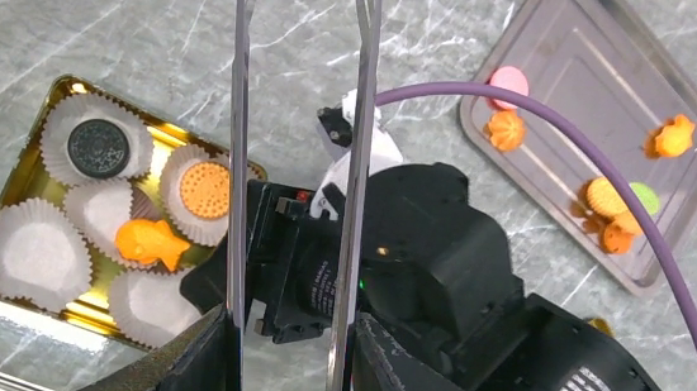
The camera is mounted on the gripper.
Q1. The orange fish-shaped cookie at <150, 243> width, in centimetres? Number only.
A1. 3.7

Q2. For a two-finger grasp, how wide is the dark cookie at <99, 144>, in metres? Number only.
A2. 0.046

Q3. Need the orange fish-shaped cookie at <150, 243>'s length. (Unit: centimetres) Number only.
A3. 5.8

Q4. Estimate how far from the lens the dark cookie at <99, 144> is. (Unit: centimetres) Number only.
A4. 39.2

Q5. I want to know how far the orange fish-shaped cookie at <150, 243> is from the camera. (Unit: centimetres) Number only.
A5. 39.0

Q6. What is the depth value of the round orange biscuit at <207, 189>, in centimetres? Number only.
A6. 41.9

